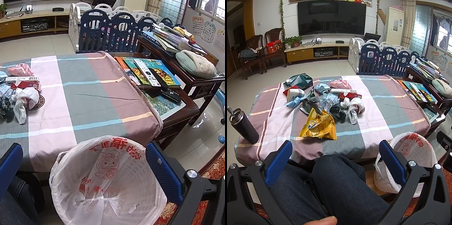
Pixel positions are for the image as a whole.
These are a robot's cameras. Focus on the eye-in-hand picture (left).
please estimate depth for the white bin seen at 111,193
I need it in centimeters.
Looks like 48.1 centimeters.
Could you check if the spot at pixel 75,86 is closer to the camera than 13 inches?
No
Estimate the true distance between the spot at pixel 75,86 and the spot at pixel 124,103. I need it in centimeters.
It's about 19.2 centimeters.
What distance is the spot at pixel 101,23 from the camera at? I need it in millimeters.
Looks like 1501 millimeters.
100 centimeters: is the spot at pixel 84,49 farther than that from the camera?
Yes
